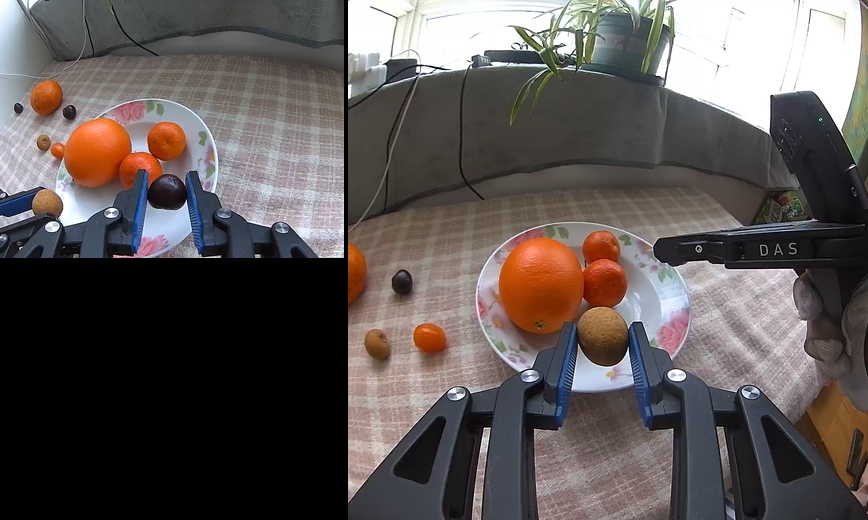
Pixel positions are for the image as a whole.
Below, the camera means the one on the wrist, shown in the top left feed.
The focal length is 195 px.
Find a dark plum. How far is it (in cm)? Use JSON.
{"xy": [167, 191], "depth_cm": 10.7}
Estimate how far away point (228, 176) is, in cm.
18.0
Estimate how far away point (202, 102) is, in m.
0.245
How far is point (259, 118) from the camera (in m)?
0.206
